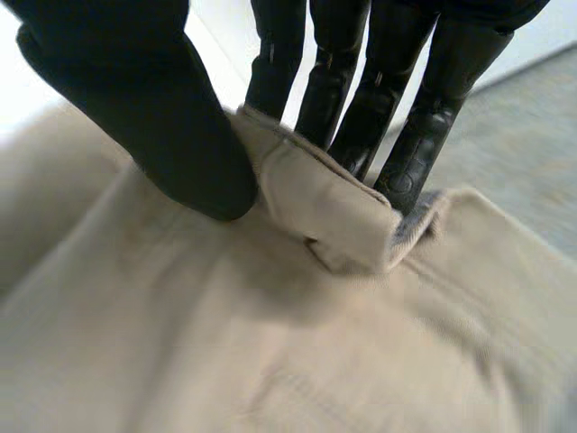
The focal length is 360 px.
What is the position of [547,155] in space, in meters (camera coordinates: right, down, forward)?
(0.467, -0.103, 0.626)

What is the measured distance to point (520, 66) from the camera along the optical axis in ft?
2.463

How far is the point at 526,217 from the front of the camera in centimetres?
58.7

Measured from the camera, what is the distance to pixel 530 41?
71.6 centimetres

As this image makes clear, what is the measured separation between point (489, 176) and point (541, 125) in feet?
0.459

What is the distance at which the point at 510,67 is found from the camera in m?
0.751

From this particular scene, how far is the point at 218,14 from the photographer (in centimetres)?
66.2

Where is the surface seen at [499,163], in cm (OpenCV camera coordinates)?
(40.3, -9.4, 66.5)

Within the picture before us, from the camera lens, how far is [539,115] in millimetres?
679

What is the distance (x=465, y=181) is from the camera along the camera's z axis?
2.228 ft

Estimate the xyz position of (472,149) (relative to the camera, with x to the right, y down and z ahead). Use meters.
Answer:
(0.377, -0.129, 0.711)

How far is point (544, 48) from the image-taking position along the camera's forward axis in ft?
2.388

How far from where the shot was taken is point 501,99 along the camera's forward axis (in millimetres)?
743

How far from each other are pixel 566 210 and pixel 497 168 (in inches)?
5.43
